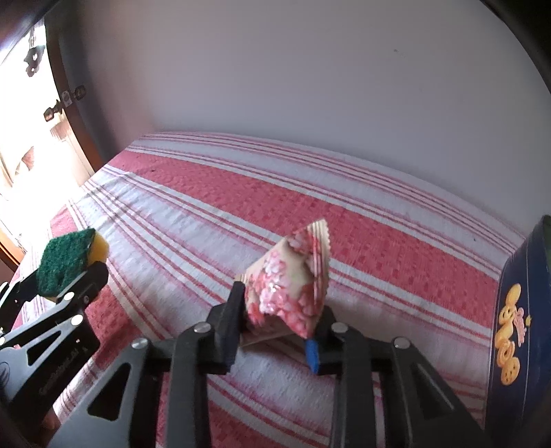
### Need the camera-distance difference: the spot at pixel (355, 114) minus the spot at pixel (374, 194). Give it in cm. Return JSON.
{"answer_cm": 3.6}

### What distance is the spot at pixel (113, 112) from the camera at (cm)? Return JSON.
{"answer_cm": 42.3}

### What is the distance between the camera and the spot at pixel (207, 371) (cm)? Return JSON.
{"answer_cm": 6.6}

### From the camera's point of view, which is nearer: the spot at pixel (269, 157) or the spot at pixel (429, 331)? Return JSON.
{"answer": "spot at pixel (429, 331)"}

